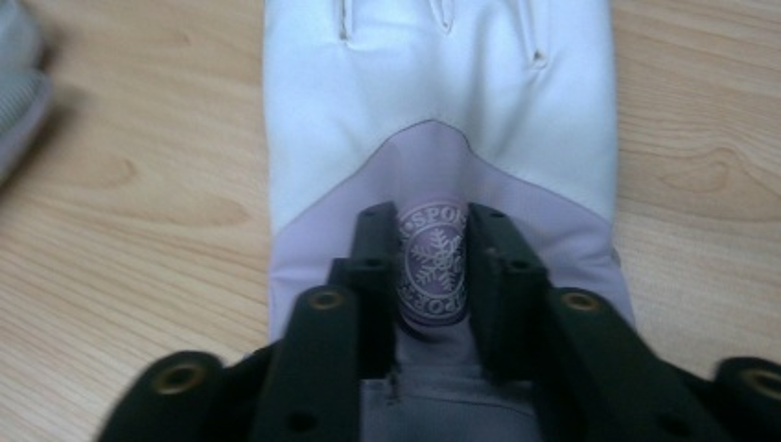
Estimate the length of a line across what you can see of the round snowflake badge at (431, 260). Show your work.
Actual size ≈ 2.7 cm
Edges: (431, 203), (431, 325)
Size in pixels = 325 − 203 = 122 px
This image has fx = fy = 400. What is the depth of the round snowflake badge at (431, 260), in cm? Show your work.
Depth = focal length × actual size / size in pixels = 400 × 2.7 / 122 = 8.9 cm
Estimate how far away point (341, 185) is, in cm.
10.0
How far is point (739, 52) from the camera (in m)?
0.146
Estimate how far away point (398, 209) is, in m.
0.095
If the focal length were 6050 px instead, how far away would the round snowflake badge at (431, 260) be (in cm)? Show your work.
Depth = focal length × actual size / size in pixels = 6050 × 2.7 / 122 = 133.9 cm
